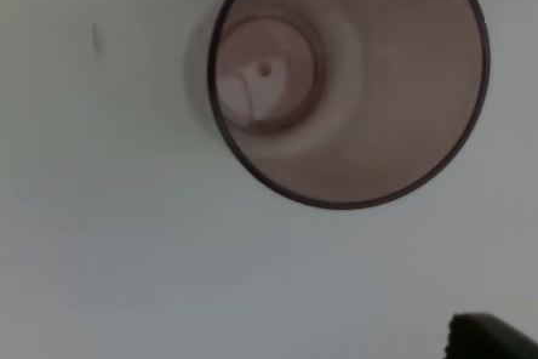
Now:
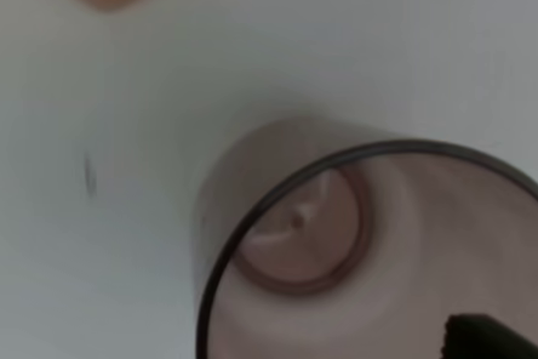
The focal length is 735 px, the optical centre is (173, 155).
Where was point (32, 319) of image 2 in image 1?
[62, 170]
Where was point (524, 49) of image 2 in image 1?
out of view
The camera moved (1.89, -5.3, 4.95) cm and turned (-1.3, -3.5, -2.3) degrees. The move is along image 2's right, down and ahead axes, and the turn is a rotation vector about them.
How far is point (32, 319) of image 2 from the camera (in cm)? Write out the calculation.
Same point in image 1: (62, 170)
Lens distortion: small
Without the rotation = (62, 170) rotated by (1.3, 3.5, 2.3) degrees = (107, 150)
Parallax in y = 150 − 319 = -169 px
Pixels from centre = 150 − 155 = -5 px
Depth = (focal length × move down − pixels from centre × move ahead) ÷ parallax = (735 × (-5.3) − (-5) × 4.95) ÷ (-169) = (-3895.5 − (-24.75)) ÷ (-169) = -3870.75 ÷ (-169) = 22.9 cm
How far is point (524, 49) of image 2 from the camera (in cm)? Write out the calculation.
Same point in image 1: out of view, so can't triangulate
Depth by eye ≈ 22.1 cm
